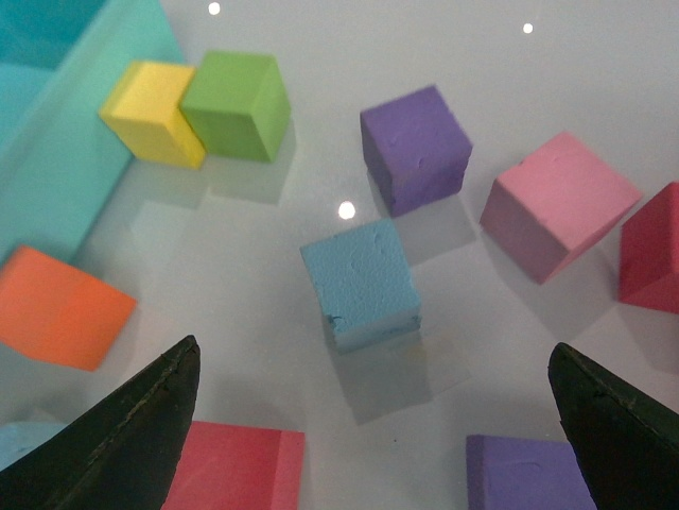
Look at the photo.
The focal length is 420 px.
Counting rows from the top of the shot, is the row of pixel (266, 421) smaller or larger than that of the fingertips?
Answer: Larger.
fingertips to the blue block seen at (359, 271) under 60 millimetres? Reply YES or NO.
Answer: NO.
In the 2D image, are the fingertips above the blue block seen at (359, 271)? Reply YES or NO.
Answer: NO.
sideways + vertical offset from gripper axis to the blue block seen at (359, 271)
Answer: 3 millimetres right, then 58 millimetres down.
